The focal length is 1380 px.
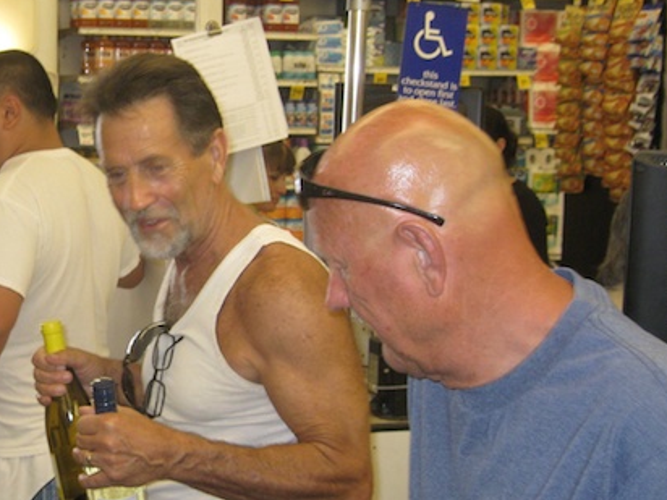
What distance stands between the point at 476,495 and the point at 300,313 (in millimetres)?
648

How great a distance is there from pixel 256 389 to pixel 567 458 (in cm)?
87

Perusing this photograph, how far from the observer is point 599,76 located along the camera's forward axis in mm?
8454

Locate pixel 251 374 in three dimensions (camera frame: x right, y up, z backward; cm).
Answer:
(-13, -21, -228)

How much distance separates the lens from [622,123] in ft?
27.5

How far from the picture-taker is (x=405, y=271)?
162 cm

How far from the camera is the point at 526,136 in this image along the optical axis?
8.82 m

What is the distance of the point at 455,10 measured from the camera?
16.1 ft

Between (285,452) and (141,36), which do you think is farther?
(141,36)

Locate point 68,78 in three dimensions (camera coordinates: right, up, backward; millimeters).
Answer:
(-1529, 996, -7896)

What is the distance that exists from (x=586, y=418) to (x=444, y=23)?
3559 mm

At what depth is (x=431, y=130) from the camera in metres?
1.66

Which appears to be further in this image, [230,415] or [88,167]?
[88,167]

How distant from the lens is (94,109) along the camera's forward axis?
97.7 inches

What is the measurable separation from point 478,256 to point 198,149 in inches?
36.8

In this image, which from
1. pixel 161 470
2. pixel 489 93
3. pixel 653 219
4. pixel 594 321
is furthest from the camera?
pixel 489 93

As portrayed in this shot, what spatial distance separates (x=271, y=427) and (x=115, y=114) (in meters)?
0.62

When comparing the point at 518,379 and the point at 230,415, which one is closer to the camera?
the point at 518,379

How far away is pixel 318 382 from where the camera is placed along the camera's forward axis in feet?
7.24

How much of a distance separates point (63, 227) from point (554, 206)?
19.2ft

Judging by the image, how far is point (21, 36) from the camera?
24.5 ft

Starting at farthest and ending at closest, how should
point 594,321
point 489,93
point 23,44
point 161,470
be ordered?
1. point 489,93
2. point 23,44
3. point 161,470
4. point 594,321

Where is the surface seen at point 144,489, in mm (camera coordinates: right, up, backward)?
(-318, -405, -2314)
